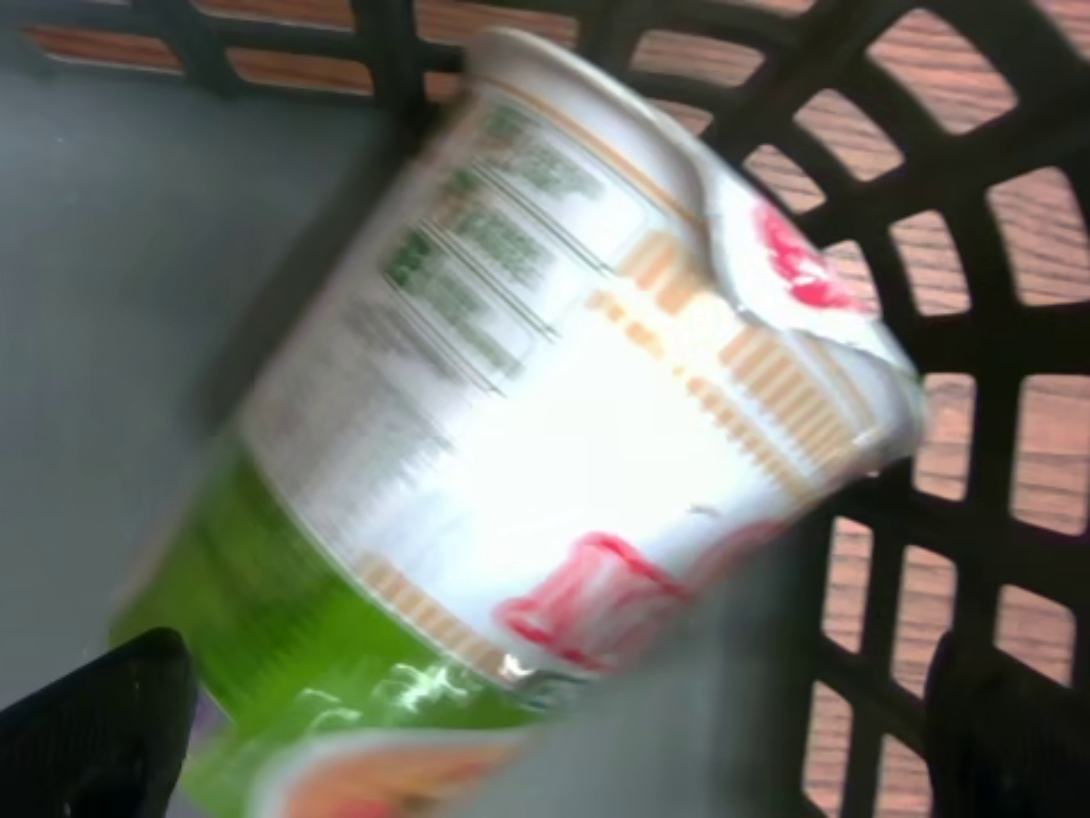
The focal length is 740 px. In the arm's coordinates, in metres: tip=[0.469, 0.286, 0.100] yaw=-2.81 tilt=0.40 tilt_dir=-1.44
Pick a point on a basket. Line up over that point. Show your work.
Basket: at (1032, 205)
Where the gripper would land: (514, 523)
Gap right in the image ≈ 0.143 m
Gap up in the image ≈ 0.085 m
Image right, in the arm's axes = (cos(yaw), sin(yaw)) = (cos(-2.81), sin(-2.81)) = (-0.946, -0.326)
Image up, in the arm's axes = (-sin(yaw), cos(yaw)) = (0.326, -0.946)
Move = gap right × image right + gap up × image up = 0.143 × (-0.946, -0.326) + 0.085 × (0.326, -0.946) = (-0.108, -0.127) m
Target = tip + move = (0.469, 0.286) + (-0.108, -0.127) = (0.361, 0.159) m
Distance to move = √((-0.108)² + (-0.127)²) = 0.167 m
Lined up before moving (within 0.02 m)? 0.167 ≥ 0.02, so no
